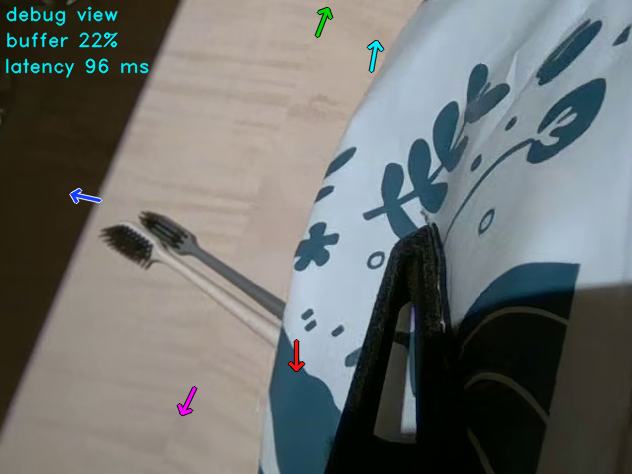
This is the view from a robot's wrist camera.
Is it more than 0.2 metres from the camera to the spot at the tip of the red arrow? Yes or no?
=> no
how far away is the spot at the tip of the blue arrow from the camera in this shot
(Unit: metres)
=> The spot at the tip of the blue arrow sits 0.330 metres from the camera.
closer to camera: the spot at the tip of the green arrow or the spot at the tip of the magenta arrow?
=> Checking the spot at the tip of the green arrow against the spot at the tip of the magenta arrow, the one with less depth is the spot at the tip of the magenta arrow.
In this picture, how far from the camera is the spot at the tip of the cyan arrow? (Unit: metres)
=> The spot at the tip of the cyan arrow lies at roughly 0.320 metres from the camera.
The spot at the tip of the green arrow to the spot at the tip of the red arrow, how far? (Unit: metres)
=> The spot at the tip of the green arrow and the spot at the tip of the red arrow are 0.255 metres apart.
